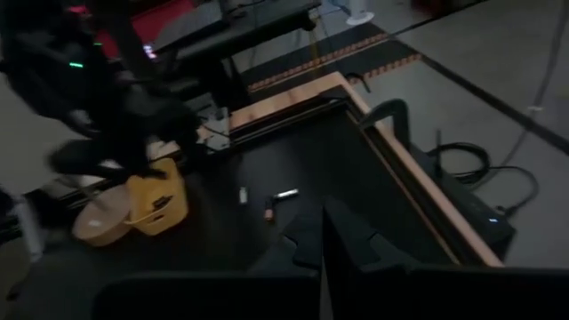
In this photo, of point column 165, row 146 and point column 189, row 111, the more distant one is point column 165, row 146.
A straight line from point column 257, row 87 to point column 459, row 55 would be 1.684 m long.
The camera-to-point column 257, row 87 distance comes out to 2.741 m.
